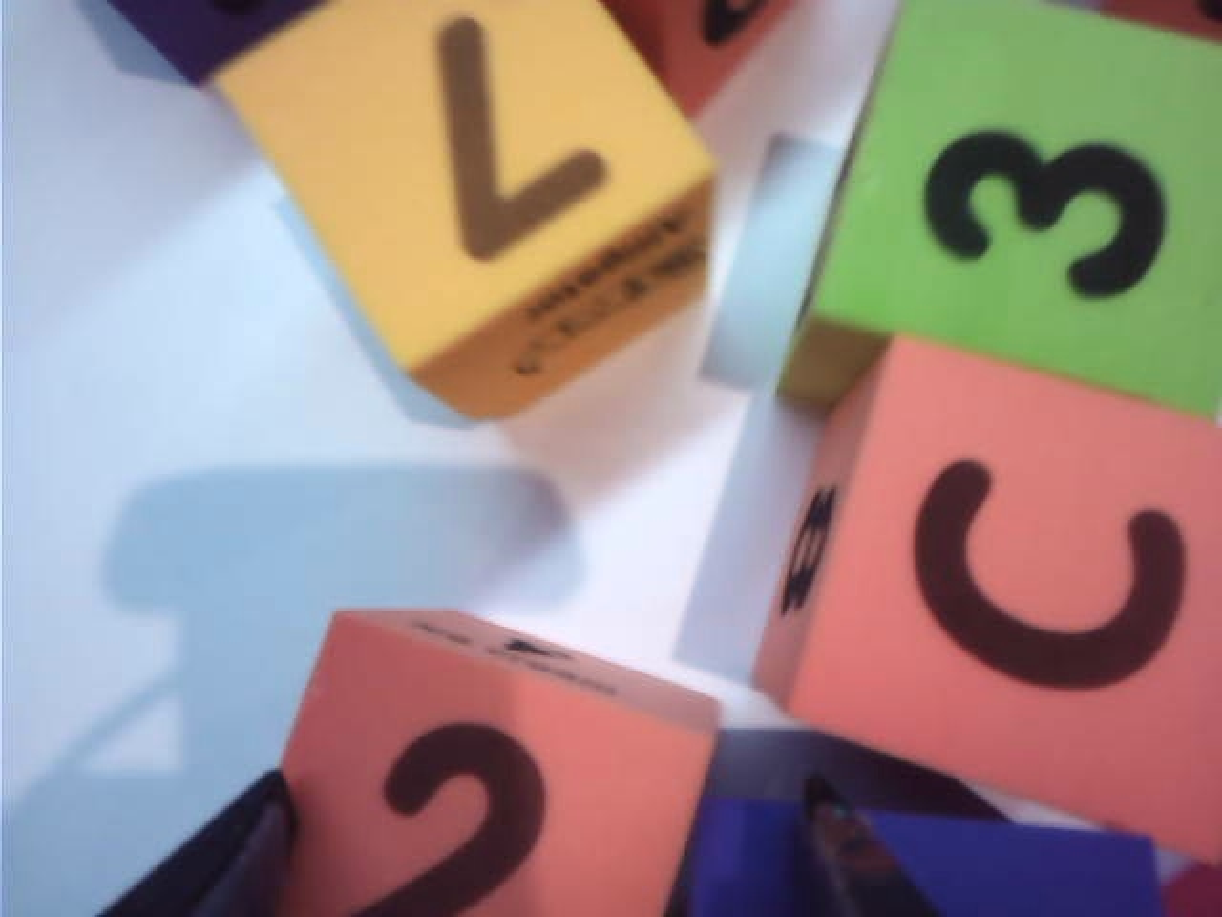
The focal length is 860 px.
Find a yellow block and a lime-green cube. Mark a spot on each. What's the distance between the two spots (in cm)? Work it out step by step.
Yellow block: pixel (503, 182), depth ≈ 11.4 cm
Lime-green cube: pixel (1028, 214), depth ≈ 11.0 cm
Gap in the image plane ≈ 6.7 cm
Depth gap = 11.4 - 11.0 = 0.4 cm
Total distance = sqrt(gap in the image plane^2 + depth gap^2) = sqrt(6.7^2 + 0.4^2) = 6.7 cm
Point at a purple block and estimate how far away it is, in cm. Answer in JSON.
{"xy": [197, 33], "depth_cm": 16.3}
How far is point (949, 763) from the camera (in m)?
0.098
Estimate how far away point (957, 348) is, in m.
0.108
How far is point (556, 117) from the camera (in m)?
0.115
